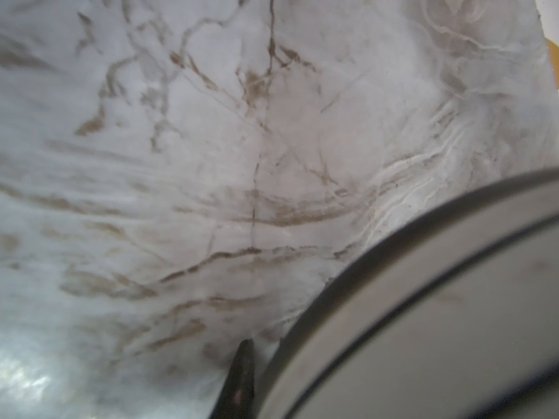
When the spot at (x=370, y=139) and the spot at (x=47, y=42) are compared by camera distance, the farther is the spot at (x=370, y=139).
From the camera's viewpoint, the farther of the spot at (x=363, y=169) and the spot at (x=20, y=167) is the spot at (x=363, y=169).
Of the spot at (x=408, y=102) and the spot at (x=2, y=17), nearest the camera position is the spot at (x=2, y=17).
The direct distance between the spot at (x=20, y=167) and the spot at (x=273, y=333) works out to 4.0 inches.
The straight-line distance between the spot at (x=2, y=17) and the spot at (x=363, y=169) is 5.1 inches.
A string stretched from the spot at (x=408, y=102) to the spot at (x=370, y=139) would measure 1.2 inches.
